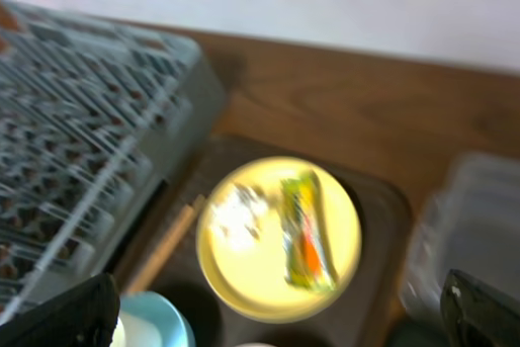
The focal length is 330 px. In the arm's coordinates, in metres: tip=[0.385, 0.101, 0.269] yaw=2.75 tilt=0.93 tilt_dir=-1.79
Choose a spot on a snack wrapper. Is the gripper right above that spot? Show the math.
Snack wrapper: at (309, 274)
Going straight down, the gripper lands at: (332, 338)
Offset right in the image ≈ -0.021 m
Offset up in the image ≈ 0.063 m
Image right, in the arm's axes = (cos(yaw), sin(yaw)) = (cos(2.75), sin(2.75)) = (-0.924, 0.382)
Image up, in the arm's axes = (-sin(yaw), cos(yaw)) = (-0.382, -0.924)
Move = offset right × image right + offset up × image up = -0.021 × (-0.924, 0.382) + 0.063 × (-0.382, -0.924) = (-0.005, -0.066) m
Target = tip + move = (0.385, 0.101) + (-0.005, -0.066) = (0.380, 0.035) m
Length of the move = √((-0.005)² + (-0.066)²) = 0.066 m
Lined up (within 0.02 m)? 0.066 ≥ 0.02, so no
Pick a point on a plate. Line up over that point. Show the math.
Plate: at (243, 272)
Going straight down, the gripper lands at: (332, 338)
Offset right in the image ≈ -0.096 m
Offset up in the image ≈ 0.068 m
Image right, in the arm's axes = (cos(yaw), sin(yaw)) = (cos(2.75), sin(2.75)) = (-0.924, 0.382)
Image up, in the arm's axes = (-sin(yaw), cos(yaw)) = (-0.382, -0.924)
Move = offset right × image right + offset up × image up = -0.096 × (-0.924, 0.382) + 0.068 × (-0.382, -0.924) = (0.063, -0.100) m
Target = tip + move = (0.385, 0.101) + (0.063, -0.100) = (0.448, 0.001) m
Length of the move = √(0.063² + (-0.100)²) = 0.118 m
Lined up already (within 0.02 m)? 0.118 ≥ 0.02, so no
